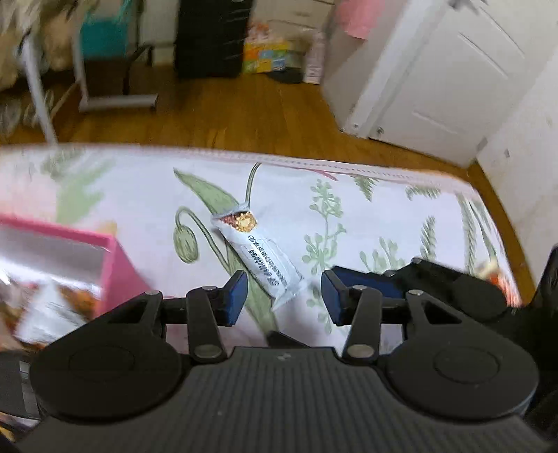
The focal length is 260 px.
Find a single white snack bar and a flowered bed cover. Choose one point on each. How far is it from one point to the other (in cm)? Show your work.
Single white snack bar: at (265, 258), depth ≈ 22.5 cm
Flowered bed cover: at (366, 209), depth ≈ 32.3 cm
Offset across the image ≈ 13.0 cm
Depth offset = 32.3 − 22.5 = 9.8 cm
Straight-line distance = √(offset across the image² + depth offset²) = √(13.0² + 9.8²) = 16.3 cm
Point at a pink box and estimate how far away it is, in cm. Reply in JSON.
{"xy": [115, 258], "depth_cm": 12.0}
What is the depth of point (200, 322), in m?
0.076
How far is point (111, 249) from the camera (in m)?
0.118
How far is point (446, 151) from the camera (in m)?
1.326
